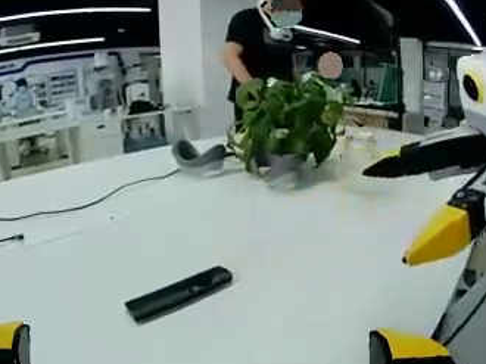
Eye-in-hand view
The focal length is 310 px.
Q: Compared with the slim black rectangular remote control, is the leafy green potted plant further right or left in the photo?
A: right
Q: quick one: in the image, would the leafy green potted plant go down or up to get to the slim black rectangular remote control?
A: down
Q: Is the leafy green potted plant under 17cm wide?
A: no
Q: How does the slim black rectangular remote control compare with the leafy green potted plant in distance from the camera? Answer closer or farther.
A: closer
